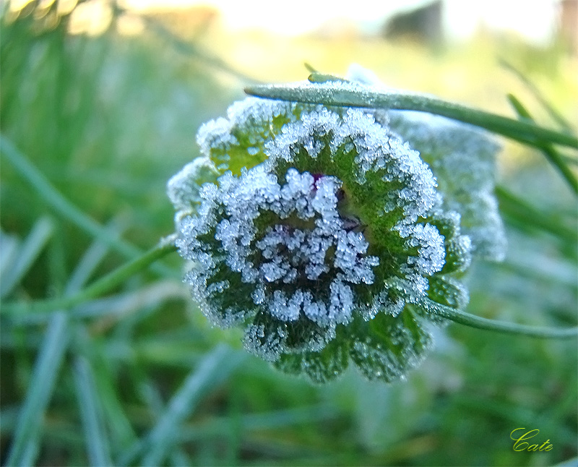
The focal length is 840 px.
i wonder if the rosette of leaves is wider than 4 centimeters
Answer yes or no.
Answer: No.
